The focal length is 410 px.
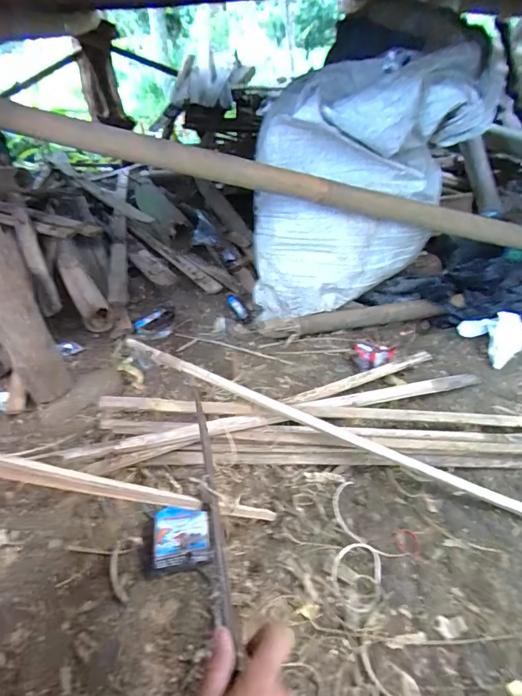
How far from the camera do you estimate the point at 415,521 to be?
536 mm

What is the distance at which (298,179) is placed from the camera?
67.0 cm

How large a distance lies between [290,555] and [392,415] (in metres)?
0.267

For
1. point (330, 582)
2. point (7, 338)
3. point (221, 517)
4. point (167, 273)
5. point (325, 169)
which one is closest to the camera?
point (330, 582)

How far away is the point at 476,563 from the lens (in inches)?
19.52

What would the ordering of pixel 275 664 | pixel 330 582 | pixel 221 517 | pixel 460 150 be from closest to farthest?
1. pixel 275 664
2. pixel 330 582
3. pixel 221 517
4. pixel 460 150

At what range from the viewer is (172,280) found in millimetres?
939

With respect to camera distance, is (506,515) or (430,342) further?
(430,342)

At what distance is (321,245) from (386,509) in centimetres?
48.0

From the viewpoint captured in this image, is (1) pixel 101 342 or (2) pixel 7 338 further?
(1) pixel 101 342

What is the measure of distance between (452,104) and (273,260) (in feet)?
1.300

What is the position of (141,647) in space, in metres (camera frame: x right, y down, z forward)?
(-0.132, 0.330, 0.447)

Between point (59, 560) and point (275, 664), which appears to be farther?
point (59, 560)

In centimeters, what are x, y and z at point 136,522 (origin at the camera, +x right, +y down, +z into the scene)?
(-16.9, 23.7, 55.0)

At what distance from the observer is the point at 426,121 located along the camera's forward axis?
0.677 metres

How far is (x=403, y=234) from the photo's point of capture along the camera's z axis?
814 millimetres

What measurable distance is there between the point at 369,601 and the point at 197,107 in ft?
5.561

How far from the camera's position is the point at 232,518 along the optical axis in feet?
1.789

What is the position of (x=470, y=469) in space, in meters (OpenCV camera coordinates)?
(0.304, 0.176, 0.590)

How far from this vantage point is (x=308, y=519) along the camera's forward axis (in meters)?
0.541

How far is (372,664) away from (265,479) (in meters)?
0.241

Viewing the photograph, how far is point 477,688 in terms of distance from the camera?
1.357 ft

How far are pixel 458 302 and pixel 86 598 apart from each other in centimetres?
83.3
